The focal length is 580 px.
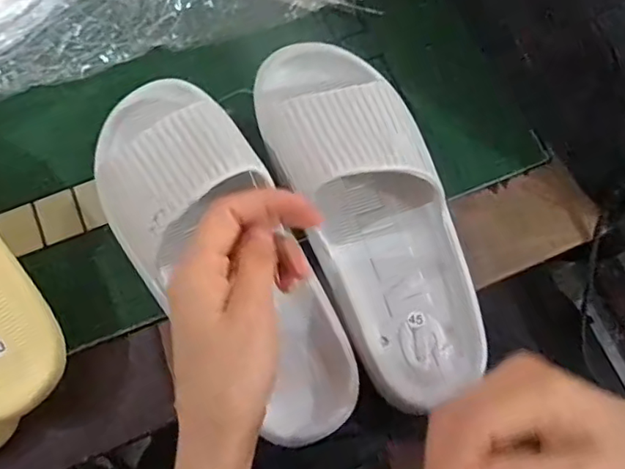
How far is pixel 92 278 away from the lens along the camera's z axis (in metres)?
0.427

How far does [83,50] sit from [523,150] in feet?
1.214

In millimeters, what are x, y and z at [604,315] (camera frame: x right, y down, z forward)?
(568, 157, 1117)

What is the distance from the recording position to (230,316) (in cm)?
27.3

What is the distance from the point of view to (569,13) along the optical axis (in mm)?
454

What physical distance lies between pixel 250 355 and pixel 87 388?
195 millimetres

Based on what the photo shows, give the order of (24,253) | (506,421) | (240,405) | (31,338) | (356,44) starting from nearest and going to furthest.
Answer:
(506,421), (240,405), (31,338), (24,253), (356,44)

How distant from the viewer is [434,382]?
397 millimetres

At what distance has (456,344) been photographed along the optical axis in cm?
40.8

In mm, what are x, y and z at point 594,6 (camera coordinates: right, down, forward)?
(218, -176, 444)

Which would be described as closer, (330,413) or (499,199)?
(330,413)

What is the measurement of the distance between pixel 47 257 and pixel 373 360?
250 mm

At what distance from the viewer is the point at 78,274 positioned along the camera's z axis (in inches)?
16.76

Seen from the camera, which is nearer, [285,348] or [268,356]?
[268,356]

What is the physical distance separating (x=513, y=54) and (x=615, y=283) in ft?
2.579

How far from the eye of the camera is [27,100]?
17.90 inches

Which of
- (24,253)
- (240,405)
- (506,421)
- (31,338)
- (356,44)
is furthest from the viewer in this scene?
(356,44)

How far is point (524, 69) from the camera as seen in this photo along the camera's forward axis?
475 mm

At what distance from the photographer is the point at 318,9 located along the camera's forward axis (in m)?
0.493

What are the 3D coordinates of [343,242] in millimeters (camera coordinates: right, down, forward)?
(22, 6, 418)

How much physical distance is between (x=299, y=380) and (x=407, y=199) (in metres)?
0.154

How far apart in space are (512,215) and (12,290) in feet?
1.199

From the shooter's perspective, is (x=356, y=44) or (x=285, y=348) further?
(x=356, y=44)
